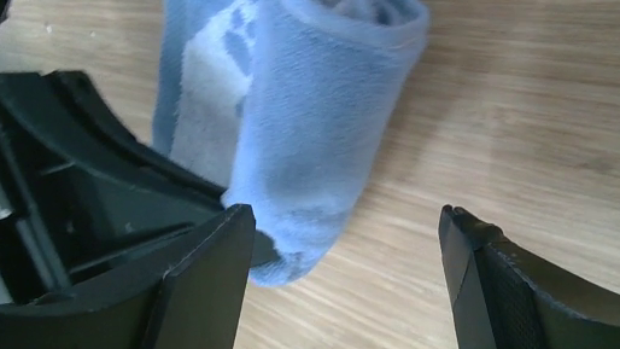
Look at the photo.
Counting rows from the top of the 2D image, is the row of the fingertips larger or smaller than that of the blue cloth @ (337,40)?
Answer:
Larger
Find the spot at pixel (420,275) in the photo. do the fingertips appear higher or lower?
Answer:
Higher
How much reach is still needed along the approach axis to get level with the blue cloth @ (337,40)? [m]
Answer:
0.026 m
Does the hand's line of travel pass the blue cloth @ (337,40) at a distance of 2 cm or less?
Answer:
No
